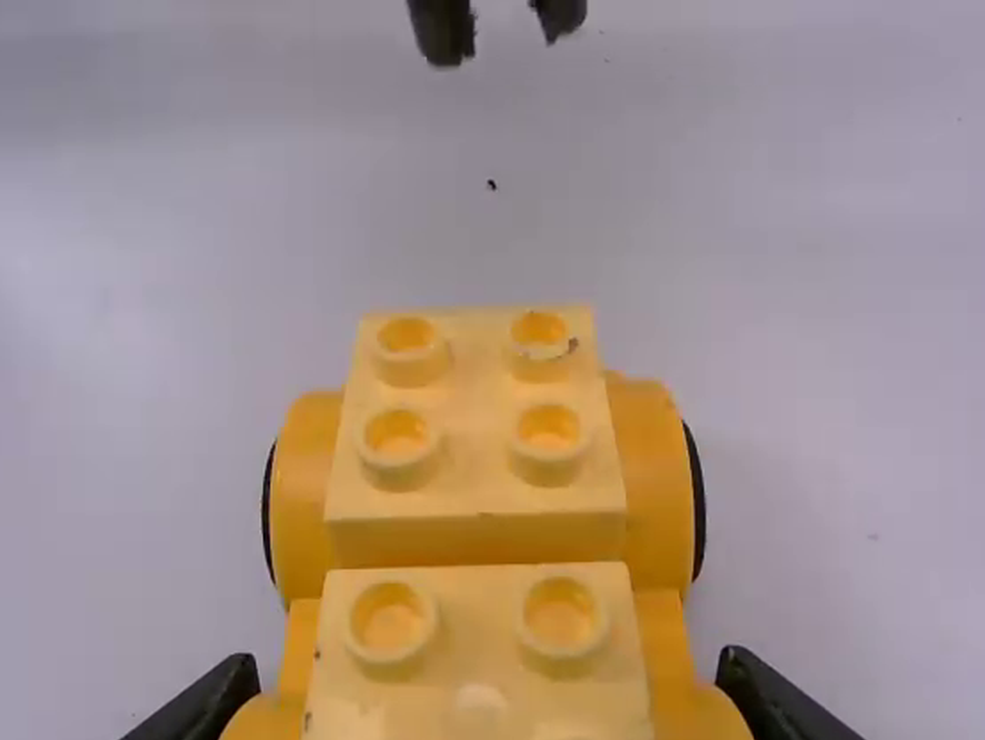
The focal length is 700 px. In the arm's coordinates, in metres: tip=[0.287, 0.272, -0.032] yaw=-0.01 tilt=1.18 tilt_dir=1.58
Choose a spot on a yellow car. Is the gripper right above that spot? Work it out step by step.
Yellow car: pixel (475, 536)
Going straight down, the gripper lands at: (490, 690)
Gap right in the image ≈ 0.000 m
Gap up in the image ≈ 0.004 m
Image right, in the arm's axes = (cos(yaw), sin(yaw)) = (cos(-0.01), sin(-0.01)) = (1.000, -0.010)
Image up, in the arm's axes = (-sin(yaw), cos(yaw)) = (0.010, 1.000)
Move = gap right * image right + gap up * image up = 0.000 * (1.000, -0.010) + 0.004 * (0.010, 1.000) = (0.000, 0.004) m
Goal = tip + move = (0.287, 0.272) + (0.000, 0.004) = (0.287, 0.276) m
Length of the move = sqrt(0.000^2 + 0.004^2) = 0.004 m
Lined up (within 0.02 m)? 0.004 < 0.02, so yes
